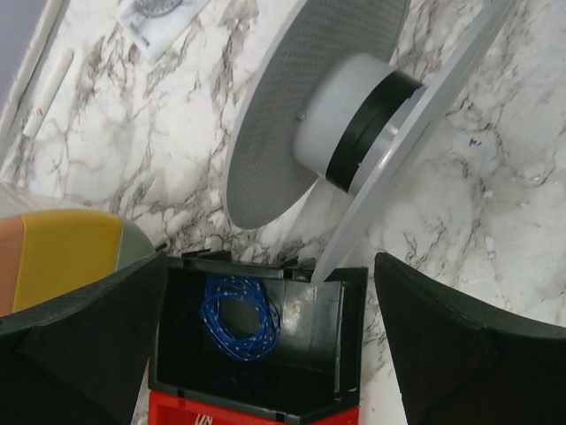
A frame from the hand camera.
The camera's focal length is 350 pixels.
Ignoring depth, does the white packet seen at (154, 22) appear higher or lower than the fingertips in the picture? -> The white packet seen at (154, 22) is higher in the picture.
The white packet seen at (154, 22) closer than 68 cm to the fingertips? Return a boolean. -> True
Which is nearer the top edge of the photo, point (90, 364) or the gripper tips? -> The gripper tips are nearer the top of the photo than point (90, 364).
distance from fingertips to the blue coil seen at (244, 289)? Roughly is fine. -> It's 0.21 m.
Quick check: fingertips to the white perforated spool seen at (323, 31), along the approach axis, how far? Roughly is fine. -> About 0.09 m, forward only.
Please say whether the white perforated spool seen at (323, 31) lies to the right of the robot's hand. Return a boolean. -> True
